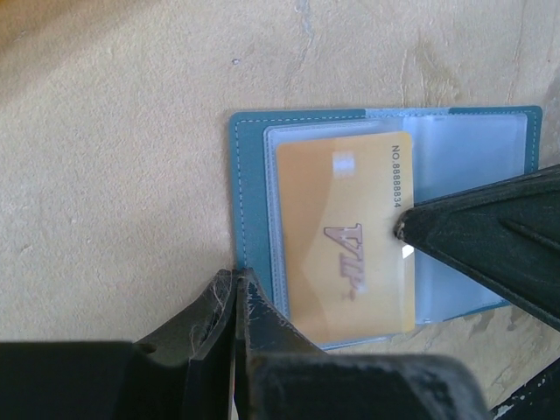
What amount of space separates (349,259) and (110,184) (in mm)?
98

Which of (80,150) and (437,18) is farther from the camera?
(437,18)

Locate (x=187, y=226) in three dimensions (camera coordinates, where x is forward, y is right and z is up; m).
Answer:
(0.143, -0.036, -0.006)

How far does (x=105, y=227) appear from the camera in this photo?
132mm

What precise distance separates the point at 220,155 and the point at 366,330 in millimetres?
97

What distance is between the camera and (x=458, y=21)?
0.178 metres

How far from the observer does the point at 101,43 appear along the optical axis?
12.4 cm

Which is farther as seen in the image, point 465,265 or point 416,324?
point 416,324

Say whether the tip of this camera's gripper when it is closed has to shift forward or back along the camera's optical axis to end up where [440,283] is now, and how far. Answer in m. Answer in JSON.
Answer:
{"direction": "forward", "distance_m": 0.038}

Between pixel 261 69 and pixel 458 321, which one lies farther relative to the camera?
pixel 458 321

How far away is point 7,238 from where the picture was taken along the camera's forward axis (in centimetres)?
12.0

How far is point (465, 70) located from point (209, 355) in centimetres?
17.9

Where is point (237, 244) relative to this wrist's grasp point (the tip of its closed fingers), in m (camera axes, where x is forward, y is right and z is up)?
(0.002, 0.000, 0.013)

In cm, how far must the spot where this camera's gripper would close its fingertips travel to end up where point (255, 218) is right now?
2.4

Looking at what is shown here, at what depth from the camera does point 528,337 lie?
0.735 ft

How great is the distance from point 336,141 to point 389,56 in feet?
0.164

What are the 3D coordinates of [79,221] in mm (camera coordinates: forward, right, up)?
(128, -71, -4)

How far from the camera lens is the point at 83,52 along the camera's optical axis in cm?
12.2

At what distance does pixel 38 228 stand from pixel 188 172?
0.182ft

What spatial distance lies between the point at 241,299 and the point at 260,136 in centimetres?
6.7

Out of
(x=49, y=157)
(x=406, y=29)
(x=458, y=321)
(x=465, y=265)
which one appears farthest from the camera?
(x=458, y=321)

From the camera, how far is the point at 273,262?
152 mm

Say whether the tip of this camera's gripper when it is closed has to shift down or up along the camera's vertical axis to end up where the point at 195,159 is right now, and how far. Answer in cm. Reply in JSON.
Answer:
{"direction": "up", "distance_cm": 4.5}

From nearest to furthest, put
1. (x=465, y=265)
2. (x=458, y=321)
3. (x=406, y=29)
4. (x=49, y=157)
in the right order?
(x=49, y=157) → (x=465, y=265) → (x=406, y=29) → (x=458, y=321)

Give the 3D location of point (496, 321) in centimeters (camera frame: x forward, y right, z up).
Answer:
(21.3, 11.9, -6.2)

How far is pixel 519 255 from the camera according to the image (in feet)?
0.450

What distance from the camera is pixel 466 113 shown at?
0.179 m
